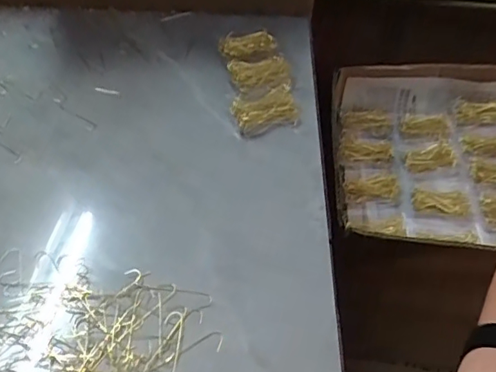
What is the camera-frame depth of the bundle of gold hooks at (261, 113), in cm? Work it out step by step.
Edges: (234, 119), (295, 101)
Physical size across the line of sight: about 6.8 cm
Apparent size = sqrt((295 - 234)^2 + (119 - 101)^2) = 64 px
Focal length: about 500 px
Depth = focal length * physical size / apparent size = 500 * 6.8 / 64 = 53.1 cm
